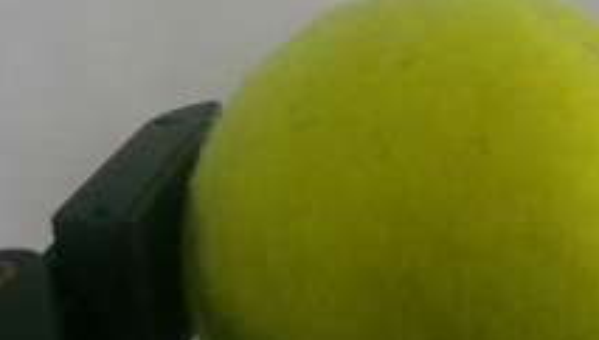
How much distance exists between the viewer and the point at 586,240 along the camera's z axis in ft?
0.189

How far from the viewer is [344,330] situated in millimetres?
63

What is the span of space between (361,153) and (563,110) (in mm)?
22

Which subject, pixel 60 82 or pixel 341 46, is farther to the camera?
pixel 60 82

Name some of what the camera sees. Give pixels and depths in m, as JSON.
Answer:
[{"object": "tennis ball", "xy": [456, 240], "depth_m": 0.060}]

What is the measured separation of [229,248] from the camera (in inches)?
2.86

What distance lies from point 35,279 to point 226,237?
0.022 metres

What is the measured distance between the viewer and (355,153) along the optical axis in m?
0.065

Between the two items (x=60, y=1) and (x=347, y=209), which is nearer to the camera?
(x=347, y=209)

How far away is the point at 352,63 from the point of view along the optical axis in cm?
7.0

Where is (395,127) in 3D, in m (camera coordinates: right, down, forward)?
(0.010, -0.005, 0.065)

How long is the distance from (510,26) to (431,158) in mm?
20

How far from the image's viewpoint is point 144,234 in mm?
77

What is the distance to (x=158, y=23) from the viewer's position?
6.76 inches

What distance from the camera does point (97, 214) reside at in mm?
78

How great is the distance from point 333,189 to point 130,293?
29 mm

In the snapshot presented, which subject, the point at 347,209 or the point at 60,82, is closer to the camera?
the point at 347,209

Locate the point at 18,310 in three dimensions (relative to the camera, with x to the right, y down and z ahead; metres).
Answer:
(-0.030, 0.015, 0.071)
